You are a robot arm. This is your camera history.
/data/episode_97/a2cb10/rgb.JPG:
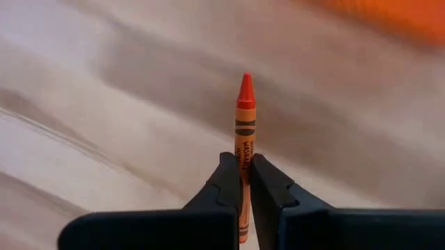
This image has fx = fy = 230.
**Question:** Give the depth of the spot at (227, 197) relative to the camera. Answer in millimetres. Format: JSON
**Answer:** {"value_mm": 64}

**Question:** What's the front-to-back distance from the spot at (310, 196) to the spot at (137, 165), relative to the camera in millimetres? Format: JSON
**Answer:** {"value_mm": 86}

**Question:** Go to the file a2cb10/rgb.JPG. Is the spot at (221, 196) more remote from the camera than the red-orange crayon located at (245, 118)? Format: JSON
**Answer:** {"value": false}

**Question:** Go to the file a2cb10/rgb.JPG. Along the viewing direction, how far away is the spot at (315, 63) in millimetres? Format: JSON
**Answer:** {"value_mm": 137}

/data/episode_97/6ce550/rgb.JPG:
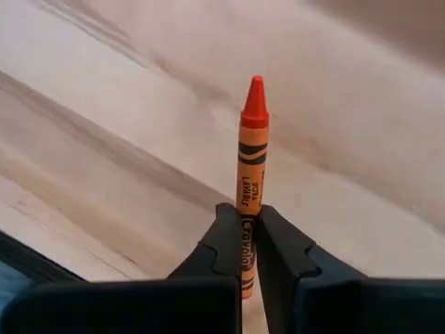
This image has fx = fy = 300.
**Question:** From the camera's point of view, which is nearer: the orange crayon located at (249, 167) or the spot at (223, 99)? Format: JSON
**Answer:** {"value": "orange crayon located at (249, 167)"}

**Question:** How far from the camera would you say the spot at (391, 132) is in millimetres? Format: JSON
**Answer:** {"value_mm": 122}

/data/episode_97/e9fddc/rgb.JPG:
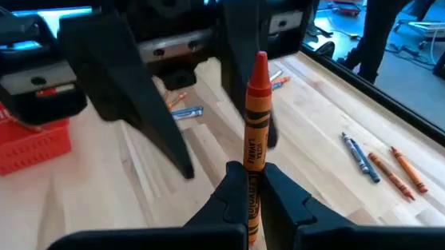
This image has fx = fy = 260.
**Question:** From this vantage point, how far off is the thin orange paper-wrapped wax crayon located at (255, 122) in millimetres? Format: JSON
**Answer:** {"value_mm": 86}

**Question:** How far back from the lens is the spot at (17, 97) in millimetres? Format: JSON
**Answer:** {"value_mm": 135}

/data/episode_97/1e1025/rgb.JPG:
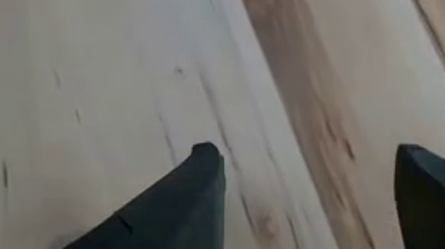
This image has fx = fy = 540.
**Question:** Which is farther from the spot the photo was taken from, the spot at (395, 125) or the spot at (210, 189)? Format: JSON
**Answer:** {"value": "spot at (395, 125)"}

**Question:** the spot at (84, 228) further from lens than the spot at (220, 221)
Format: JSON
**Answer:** {"value": true}

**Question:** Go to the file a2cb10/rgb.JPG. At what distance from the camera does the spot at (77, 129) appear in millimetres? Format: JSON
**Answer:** {"value_mm": 151}

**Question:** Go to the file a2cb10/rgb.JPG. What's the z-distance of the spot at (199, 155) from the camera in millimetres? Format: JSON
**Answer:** {"value_mm": 149}

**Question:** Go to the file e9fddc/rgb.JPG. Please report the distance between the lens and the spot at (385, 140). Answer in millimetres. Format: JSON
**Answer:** {"value_mm": 448}

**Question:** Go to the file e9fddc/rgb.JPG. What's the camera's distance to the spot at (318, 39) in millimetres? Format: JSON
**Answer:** {"value_mm": 2972}

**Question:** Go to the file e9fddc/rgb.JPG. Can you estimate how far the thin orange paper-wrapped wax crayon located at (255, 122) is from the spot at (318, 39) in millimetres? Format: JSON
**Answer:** {"value_mm": 3247}

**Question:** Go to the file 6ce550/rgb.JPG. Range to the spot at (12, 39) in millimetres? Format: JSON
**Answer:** {"value_mm": 143}

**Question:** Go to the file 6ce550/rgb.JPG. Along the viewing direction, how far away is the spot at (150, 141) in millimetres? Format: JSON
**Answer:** {"value_mm": 145}

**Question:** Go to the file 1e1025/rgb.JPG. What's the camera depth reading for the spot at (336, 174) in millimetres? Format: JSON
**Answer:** {"value_mm": 137}

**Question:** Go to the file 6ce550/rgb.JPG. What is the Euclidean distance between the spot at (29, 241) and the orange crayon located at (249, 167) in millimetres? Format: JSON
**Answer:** {"value_mm": 164}

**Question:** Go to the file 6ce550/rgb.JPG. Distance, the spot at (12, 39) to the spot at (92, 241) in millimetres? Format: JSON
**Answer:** {"value_mm": 111}

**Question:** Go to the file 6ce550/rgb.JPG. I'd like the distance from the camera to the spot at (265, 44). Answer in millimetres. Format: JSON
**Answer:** {"value_mm": 121}

